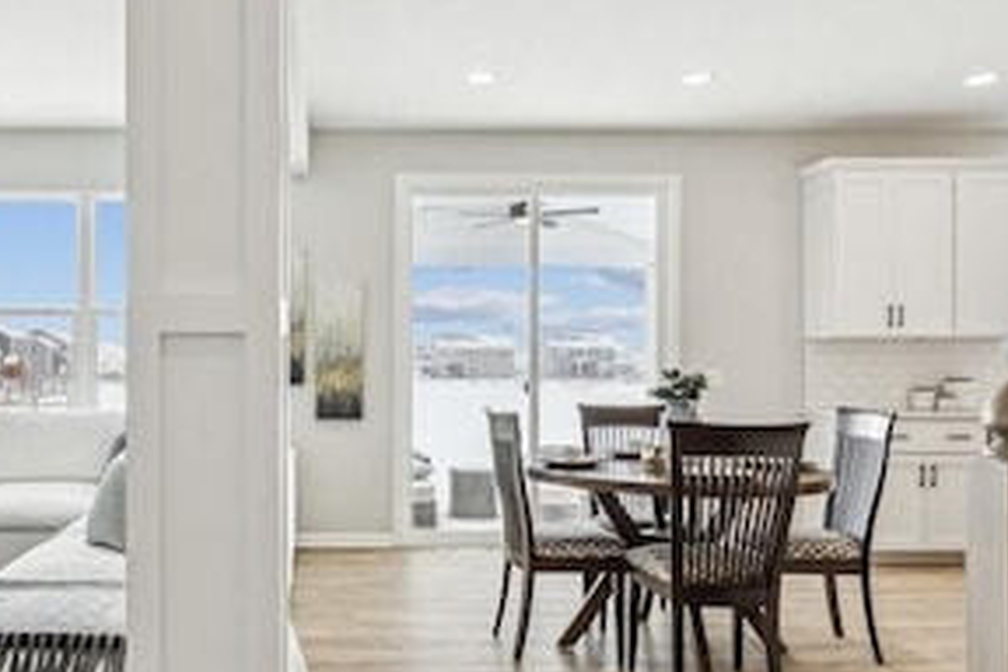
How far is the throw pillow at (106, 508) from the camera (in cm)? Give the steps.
Edges: (117, 451), (115, 552)
Actual size ≈ 37.5 cm
Size in the image = sqrt((117 - 115)^2 + (552 - 451)^2) = 101 px
Focal length ≈ 1000 px
Distance = focal length * actual size / size in the image = 1000 * 37.5 / 101 = 371.3 cm
